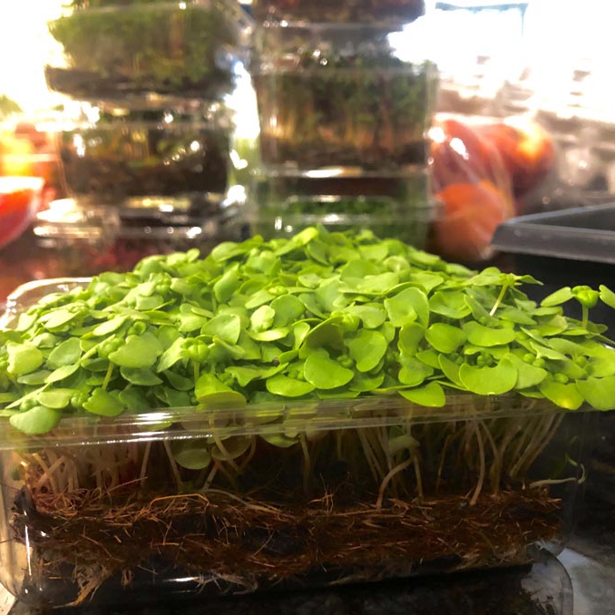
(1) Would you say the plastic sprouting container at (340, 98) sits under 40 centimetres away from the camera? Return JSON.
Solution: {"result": false}
